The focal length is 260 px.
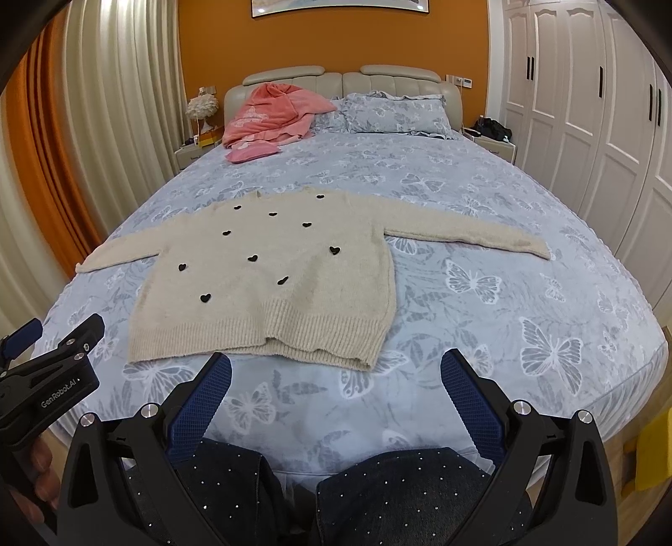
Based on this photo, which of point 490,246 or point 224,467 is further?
point 490,246

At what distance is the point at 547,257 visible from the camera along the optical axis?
45.7 cm

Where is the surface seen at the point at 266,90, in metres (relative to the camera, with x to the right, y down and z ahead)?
(-0.476, -1.311, 1.371)

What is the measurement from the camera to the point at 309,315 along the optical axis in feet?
1.22

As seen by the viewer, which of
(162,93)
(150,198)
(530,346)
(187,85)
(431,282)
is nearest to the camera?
(530,346)

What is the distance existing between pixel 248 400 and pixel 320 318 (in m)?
0.15

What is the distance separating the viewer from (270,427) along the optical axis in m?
0.26

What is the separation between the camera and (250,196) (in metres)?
0.71

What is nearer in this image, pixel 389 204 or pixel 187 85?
pixel 389 204

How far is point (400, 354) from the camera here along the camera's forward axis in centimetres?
32.8

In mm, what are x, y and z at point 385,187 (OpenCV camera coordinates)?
(143, -284, 727)

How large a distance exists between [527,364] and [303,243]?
45.6 centimetres

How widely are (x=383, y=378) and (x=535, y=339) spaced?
26.0 cm

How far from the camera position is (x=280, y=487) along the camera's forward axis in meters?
0.21

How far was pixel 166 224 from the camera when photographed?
642mm

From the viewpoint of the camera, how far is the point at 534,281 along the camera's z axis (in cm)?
41.3

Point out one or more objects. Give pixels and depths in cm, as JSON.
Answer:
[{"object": "bed", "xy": [525, 378], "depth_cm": 27.6}, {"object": "headboard", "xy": [336, 78], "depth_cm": 151.1}, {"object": "matching pillow", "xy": [395, 111], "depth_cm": 132.2}, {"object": "cream sweater", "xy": [261, 269], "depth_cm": 46.4}, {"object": "pink garment", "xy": [269, 116], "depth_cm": 129.0}]

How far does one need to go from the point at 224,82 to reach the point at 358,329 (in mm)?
2422
